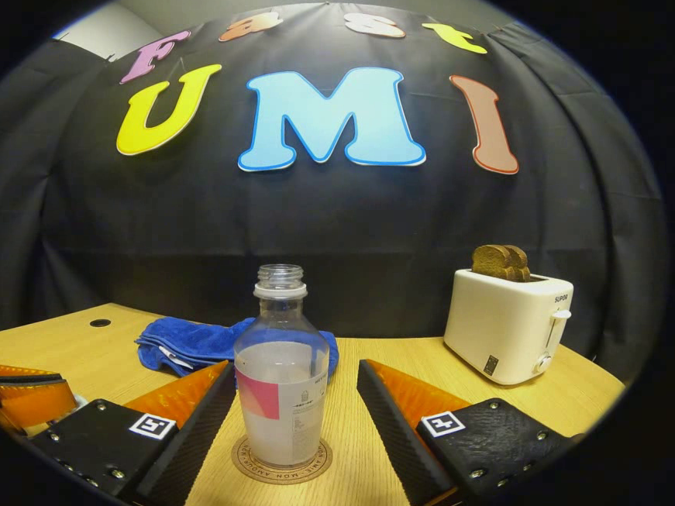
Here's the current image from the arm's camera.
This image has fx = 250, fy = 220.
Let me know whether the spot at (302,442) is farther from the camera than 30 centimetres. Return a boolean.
False
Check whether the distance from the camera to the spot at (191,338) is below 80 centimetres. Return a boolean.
True
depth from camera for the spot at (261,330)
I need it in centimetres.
12.9 centimetres.
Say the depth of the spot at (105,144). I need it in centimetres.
43.4 centimetres.
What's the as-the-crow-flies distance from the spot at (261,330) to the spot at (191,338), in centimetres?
27.9 centimetres.
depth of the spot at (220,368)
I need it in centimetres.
12.6 centimetres.
